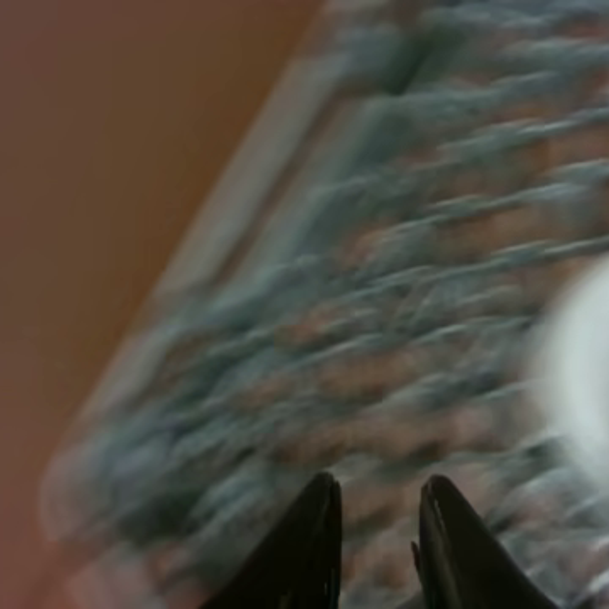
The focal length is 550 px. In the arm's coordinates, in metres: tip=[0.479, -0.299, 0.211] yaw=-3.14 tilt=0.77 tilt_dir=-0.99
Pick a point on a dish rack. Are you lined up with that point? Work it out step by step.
Dish rack: pixel (467, 153)
Where the gripper would land if it went straight down: (575, 444)
Offset right in the picture ≈ -0.055 m
Offset up in the picture ≈ 0.172 m
Picture right, in the arm's axes = (cos(yaw), sin(yaw)) = (cos(-3.14), sin(-3.14)) = (-1.000, -0.002)
Picture up, in the arm's axes = (-sin(yaw), cos(yaw)) = (0.002, -1.000)
Move = offset right × picture right + offset up × picture up = -0.055 × (-1.000, -0.002) + 0.172 × (0.002, -1.000) = (0.055, -0.172) m
Target = tip + move = (0.479, -0.299) + (0.055, -0.172) = (0.534, -0.471) m
Length of the move = √(0.055² + (-0.172)²) = 0.181 m
Lined up (within 0.02 m)? 0.181 ≥ 0.02, so no
